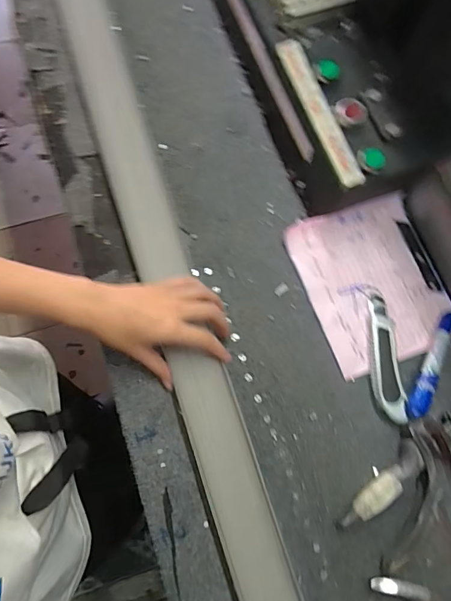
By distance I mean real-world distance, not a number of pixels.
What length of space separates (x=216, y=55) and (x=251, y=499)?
21.93 inches

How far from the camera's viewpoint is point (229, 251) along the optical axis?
1.672 feet

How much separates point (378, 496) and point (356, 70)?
0.475 metres

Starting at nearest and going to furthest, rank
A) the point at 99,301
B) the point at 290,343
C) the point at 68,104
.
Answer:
the point at 99,301 < the point at 290,343 < the point at 68,104

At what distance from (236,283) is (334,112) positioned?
21.8 cm

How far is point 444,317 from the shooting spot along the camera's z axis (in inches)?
19.69

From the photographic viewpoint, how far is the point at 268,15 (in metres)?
0.496

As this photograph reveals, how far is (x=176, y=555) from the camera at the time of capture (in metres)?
0.420

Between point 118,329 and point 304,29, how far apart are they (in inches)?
15.91

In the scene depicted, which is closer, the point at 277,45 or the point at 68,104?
the point at 277,45

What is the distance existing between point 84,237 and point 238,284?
0.653ft

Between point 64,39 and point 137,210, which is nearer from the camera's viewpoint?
point 137,210

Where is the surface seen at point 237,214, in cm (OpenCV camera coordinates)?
(1.4, -10.8, 52.2)

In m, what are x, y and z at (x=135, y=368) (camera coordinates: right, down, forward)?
(-0.103, 0.077, 0.464)

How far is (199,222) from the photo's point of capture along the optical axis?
0.514m

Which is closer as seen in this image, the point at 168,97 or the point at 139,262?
the point at 139,262

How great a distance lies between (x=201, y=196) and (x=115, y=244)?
0.124 m

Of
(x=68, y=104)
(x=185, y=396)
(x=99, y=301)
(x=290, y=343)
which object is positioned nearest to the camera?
(x=99, y=301)

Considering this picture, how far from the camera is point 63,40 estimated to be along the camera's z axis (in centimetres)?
57.1

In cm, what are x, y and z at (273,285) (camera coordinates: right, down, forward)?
(5.6, -1.8, 50.3)

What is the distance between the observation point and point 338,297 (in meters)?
0.505

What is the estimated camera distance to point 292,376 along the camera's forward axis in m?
0.481

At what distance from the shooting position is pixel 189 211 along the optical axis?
51.7 cm
